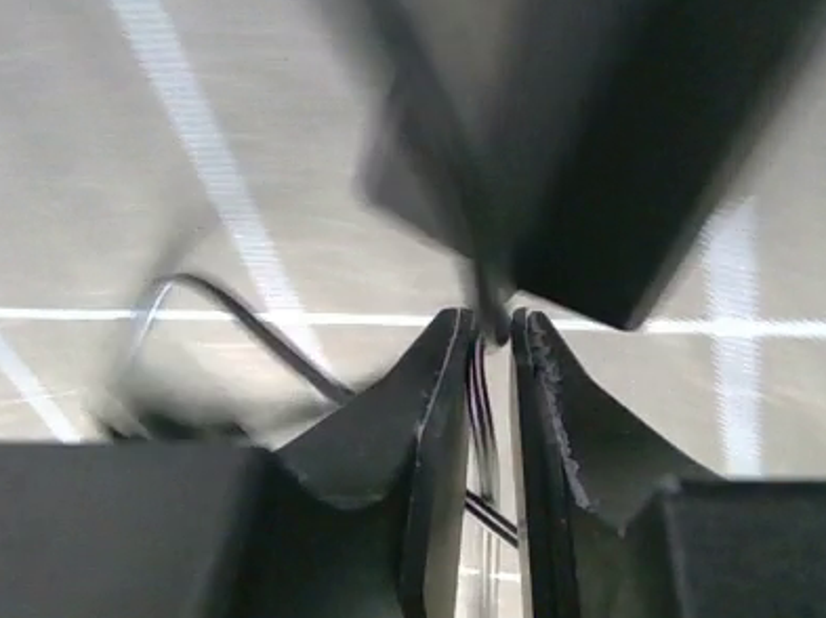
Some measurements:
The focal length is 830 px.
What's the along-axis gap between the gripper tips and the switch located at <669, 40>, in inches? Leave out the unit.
1.0
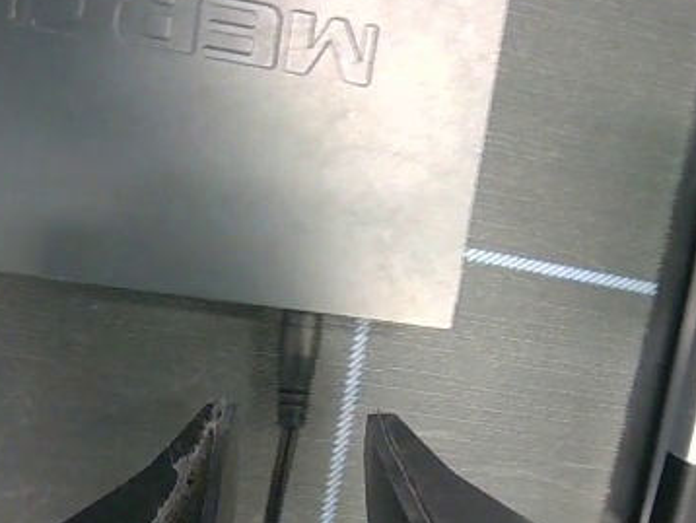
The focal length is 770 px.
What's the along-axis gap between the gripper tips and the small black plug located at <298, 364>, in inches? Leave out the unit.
0.9
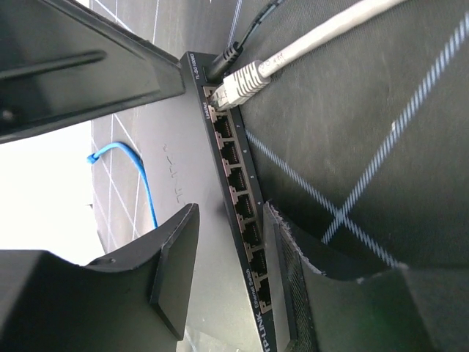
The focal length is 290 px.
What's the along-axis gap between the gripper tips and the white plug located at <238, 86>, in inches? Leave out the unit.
1.4
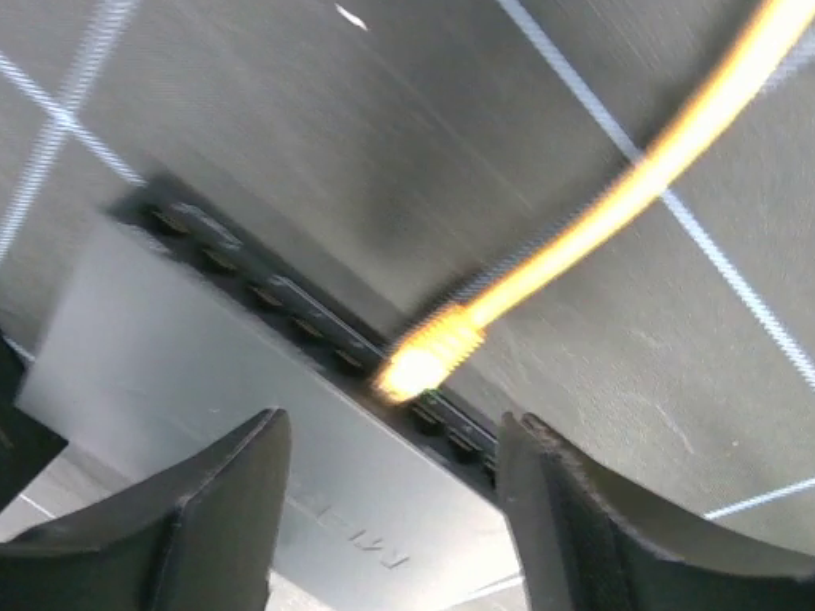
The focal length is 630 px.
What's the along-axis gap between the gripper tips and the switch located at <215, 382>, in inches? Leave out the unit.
1.0
